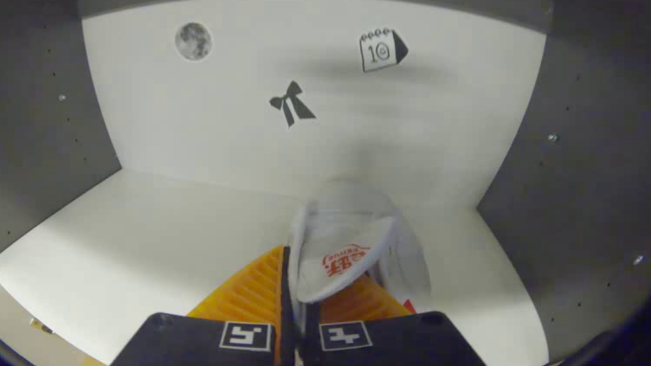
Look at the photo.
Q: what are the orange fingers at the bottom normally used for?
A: they're used for gripping and picking things up.
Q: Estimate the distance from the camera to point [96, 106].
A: Around 242 mm
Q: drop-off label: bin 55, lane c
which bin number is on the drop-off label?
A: bin 55
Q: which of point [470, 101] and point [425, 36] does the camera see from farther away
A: Point [470, 101]
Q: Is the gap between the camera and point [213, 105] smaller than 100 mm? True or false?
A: False
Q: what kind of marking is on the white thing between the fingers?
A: it has red writing printed on it.
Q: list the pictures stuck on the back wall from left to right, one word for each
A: moon, bow, calendar
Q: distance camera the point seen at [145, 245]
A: Around 219 mm
